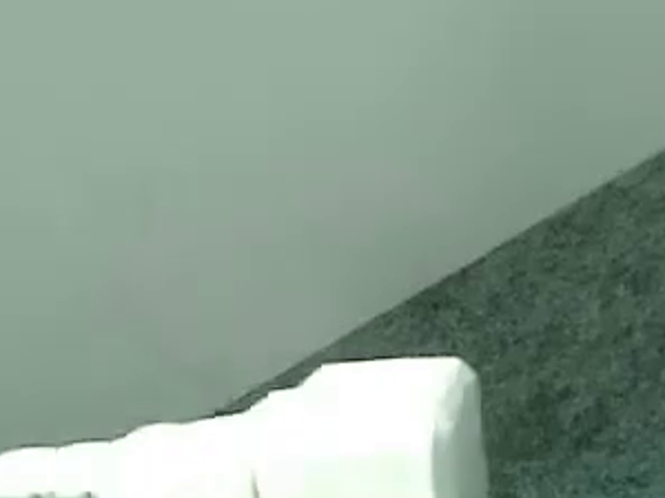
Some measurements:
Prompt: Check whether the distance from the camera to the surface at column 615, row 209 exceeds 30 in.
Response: No.

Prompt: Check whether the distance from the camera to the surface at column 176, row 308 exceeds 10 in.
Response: Yes.

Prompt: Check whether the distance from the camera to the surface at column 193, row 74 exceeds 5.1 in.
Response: Yes.

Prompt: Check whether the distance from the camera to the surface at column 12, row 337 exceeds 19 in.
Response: No.

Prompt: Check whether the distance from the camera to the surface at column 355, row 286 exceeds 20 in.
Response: No.

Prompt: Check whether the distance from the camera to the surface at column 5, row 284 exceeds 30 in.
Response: No.

